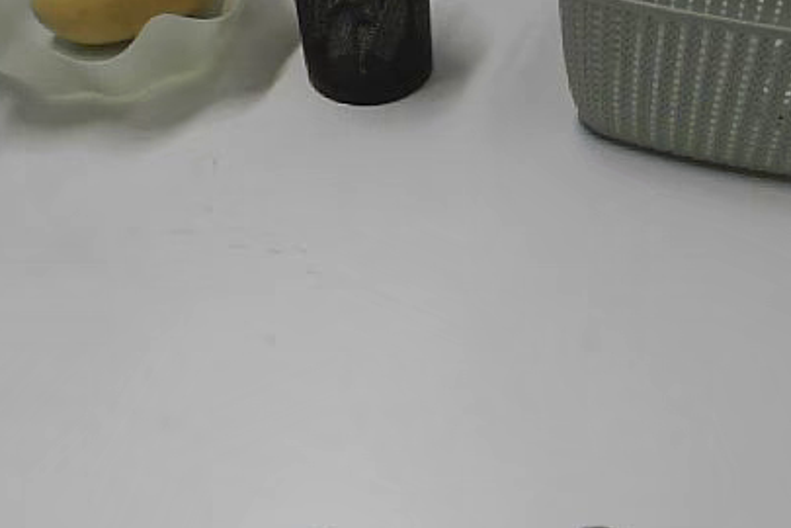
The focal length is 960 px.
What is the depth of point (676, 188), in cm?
50.6
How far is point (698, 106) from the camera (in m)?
0.483
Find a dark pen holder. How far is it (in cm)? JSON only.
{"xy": [366, 26], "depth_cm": 52.3}
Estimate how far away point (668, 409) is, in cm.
41.8
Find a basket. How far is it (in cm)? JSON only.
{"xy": [786, 75], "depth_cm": 45.1}
